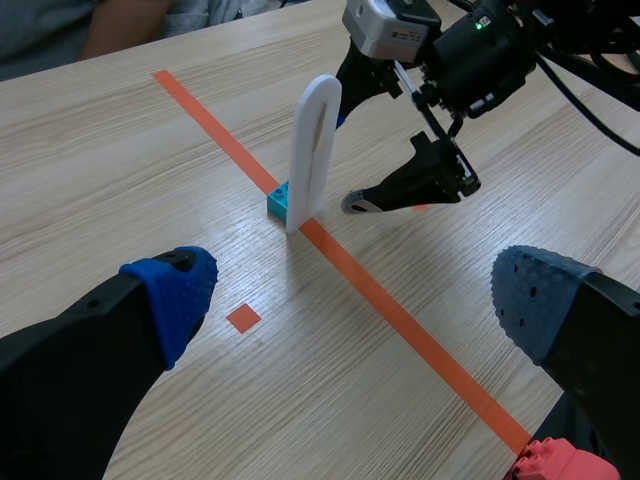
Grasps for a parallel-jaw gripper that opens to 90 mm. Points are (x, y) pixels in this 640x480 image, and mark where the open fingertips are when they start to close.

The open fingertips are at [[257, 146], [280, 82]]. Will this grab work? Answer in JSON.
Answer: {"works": false, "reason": "misses"}

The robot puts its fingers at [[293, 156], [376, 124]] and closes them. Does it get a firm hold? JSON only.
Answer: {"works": false, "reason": "misses"}

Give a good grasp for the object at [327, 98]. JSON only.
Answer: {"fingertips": [[281, 134], [347, 105]]}

